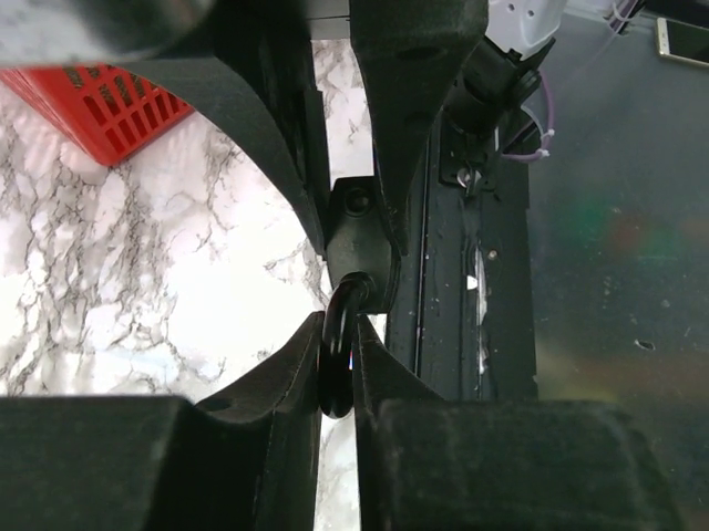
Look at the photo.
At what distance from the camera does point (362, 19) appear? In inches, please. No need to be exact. 3 in
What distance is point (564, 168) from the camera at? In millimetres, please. 553 mm
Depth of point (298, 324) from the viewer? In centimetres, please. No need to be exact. 42 cm
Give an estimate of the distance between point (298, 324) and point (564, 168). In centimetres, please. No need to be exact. 39 cm
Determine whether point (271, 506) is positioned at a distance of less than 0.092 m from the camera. yes
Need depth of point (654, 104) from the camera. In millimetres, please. 631 mm
